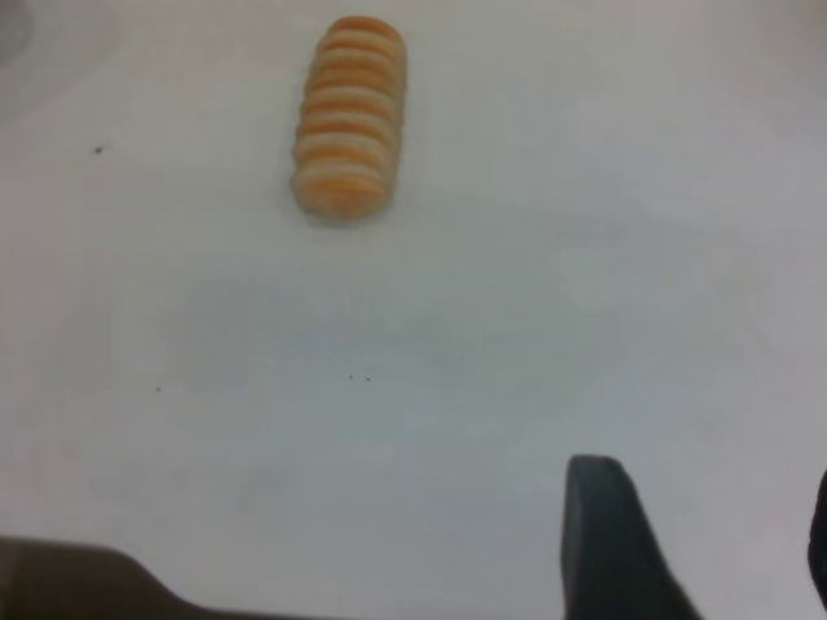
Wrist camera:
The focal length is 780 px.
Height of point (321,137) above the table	38 millimeters
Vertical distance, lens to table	423 millimeters
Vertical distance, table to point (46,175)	0 millimeters
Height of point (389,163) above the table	29 millimeters
